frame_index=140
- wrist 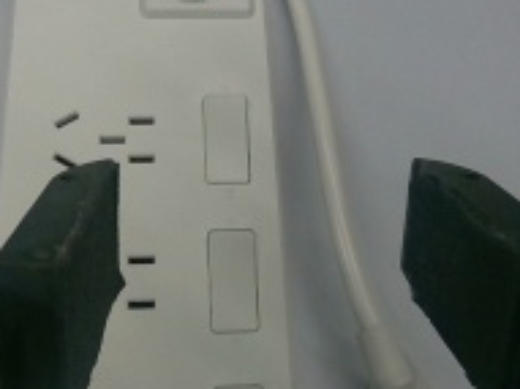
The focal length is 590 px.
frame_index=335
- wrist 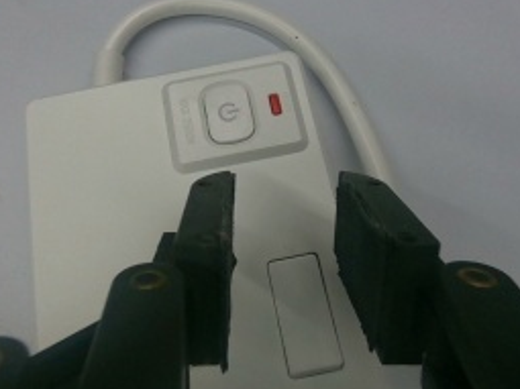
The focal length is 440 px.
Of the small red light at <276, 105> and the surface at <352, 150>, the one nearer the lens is the small red light at <276, 105>.
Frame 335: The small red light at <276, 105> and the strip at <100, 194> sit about 0.06 metres from each other.
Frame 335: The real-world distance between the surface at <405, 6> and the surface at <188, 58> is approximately 0.08 metres.
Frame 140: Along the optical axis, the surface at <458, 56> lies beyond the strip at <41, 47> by 0.05 metres.
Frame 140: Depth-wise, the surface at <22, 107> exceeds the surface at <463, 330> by 0.09 metres.
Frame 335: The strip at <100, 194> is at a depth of 0.12 metres.
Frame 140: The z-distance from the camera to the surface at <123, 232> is 0.17 metres.
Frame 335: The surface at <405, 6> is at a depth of 0.16 metres.
